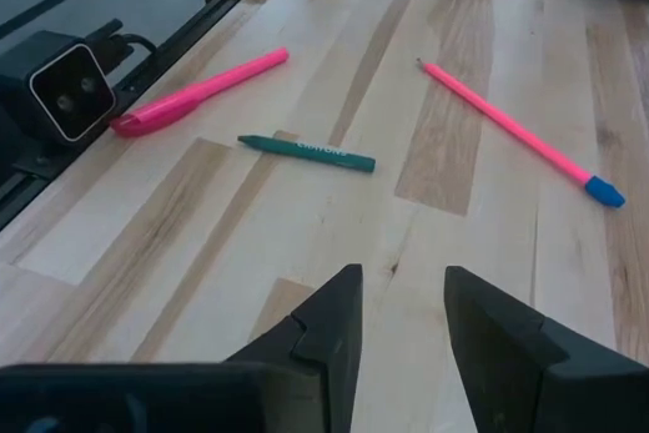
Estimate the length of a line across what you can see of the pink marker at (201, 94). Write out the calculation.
True span ≈ 13.5 cm
Endpoints: (118, 132), (289, 56)
Apparent span = sqrt((289 - 118)^2 + (132 - 56)^2) = 187 px
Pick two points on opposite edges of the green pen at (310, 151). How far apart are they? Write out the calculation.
True span ≈ 8.9 cm
Endpoints: (238, 137), (374, 165)
Apparent span = sqrt((374 - 238)^2 + (165 - 137)^2) = 139 px
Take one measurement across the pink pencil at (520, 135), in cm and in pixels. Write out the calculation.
True span ≈ 18.0 cm
Endpoints: (421, 67), (621, 204)
Apparent span = sqrt((621 - 421)^2 + (204 - 67)^2) = 242 px
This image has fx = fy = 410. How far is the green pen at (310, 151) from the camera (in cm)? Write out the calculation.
Distance = focal length * true span / apparent span = 410 * 8.9 / 139 = 26.3 cm
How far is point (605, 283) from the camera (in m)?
0.230
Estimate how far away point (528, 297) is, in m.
0.219
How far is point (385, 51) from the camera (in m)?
0.343
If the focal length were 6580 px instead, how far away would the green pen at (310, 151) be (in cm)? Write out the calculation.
Distance = focal length * true span / apparent span = 6580 * 8.9 / 139 = 421.3 cm
